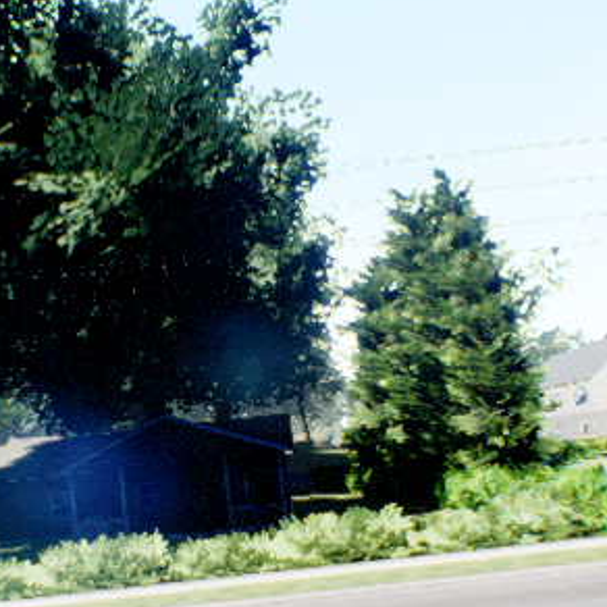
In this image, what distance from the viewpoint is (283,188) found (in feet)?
166

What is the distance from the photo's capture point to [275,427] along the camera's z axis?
37.8 metres

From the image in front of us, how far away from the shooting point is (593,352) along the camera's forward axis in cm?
8313

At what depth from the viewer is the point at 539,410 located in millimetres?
53490

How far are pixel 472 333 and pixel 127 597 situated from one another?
2206 cm

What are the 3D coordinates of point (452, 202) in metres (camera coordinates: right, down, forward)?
(11.28, -7.50, 59.25)

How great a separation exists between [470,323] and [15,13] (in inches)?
904

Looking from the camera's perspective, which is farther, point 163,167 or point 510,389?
point 510,389

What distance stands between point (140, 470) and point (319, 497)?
17150mm

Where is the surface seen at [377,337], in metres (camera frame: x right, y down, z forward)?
(4.73, 2.73, 48.24)

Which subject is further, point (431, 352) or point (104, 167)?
point (431, 352)

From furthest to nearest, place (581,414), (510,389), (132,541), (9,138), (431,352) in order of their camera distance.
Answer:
(581,414)
(431,352)
(510,389)
(9,138)
(132,541)

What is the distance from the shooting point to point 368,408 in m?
47.8

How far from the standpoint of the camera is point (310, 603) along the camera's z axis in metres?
14.3

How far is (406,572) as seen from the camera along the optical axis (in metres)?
16.6

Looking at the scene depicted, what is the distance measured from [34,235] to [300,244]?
30.3m

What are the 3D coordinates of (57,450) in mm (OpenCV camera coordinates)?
(-14943, 8851, 37607)

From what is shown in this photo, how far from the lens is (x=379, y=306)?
47.7 m

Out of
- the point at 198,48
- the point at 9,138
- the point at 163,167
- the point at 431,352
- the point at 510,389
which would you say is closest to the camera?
the point at 163,167

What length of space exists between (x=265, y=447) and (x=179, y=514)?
7.81 metres

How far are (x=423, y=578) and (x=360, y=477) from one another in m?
31.0

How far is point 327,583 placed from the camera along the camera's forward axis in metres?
15.9
